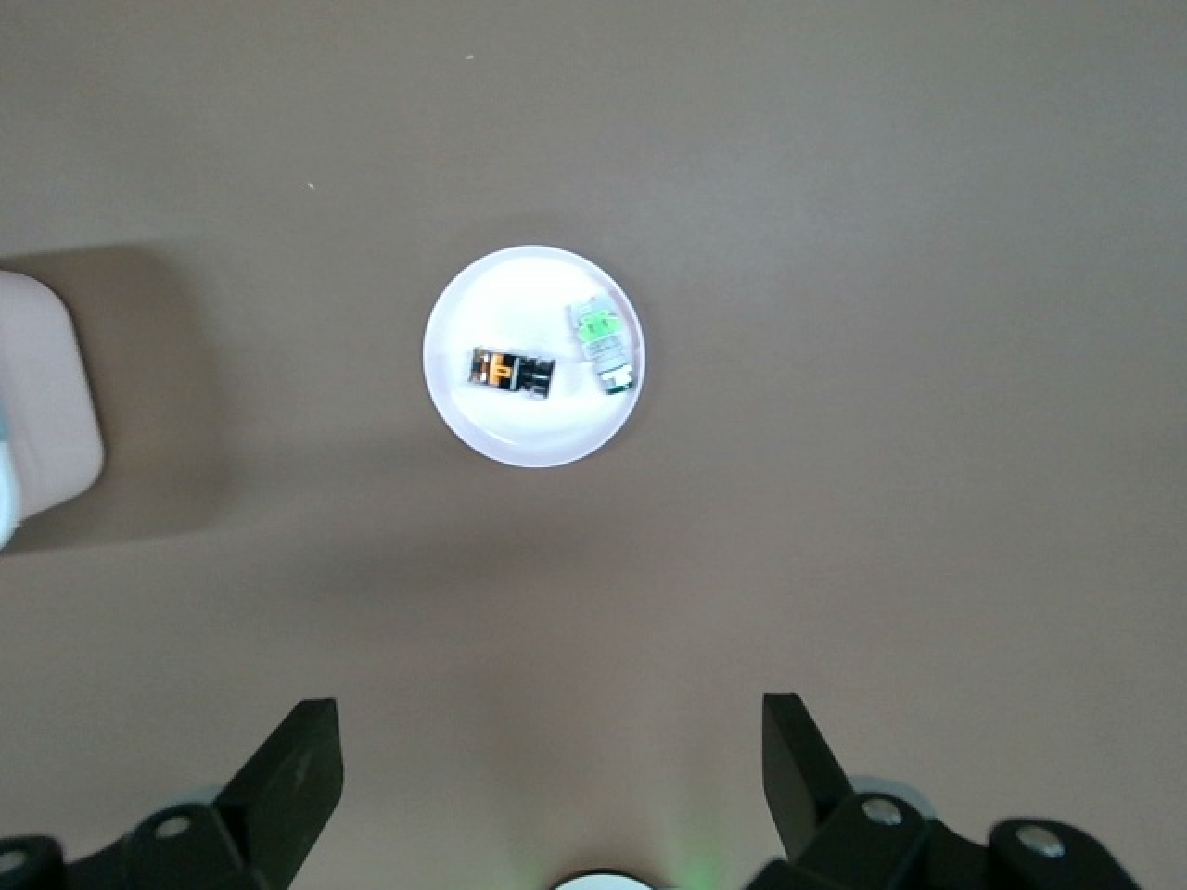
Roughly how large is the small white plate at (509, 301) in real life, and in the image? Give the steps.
Real size ~ 18.4 cm
Opposite edges: (455, 278), (611, 434)
Size in pixels = sqrt((611 - 455)**2 + (434 - 278)**2) = 221 px
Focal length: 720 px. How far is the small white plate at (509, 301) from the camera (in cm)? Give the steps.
Distance from the camera = focal length * real size / size in pixels = 720 * 18.4 / 221 = 59.9 cm
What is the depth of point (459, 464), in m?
0.636
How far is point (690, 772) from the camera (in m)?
0.688
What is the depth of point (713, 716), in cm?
67.7
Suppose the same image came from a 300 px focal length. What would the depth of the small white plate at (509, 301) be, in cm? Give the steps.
Distance from the camera = focal length * real size / size in pixels = 300 * 18.4 / 221 = 25.0 cm
